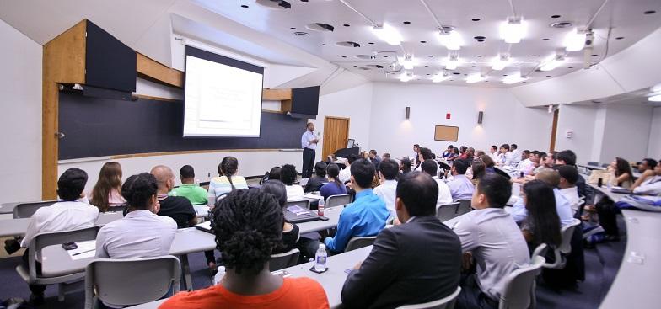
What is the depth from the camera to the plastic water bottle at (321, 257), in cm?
231.1
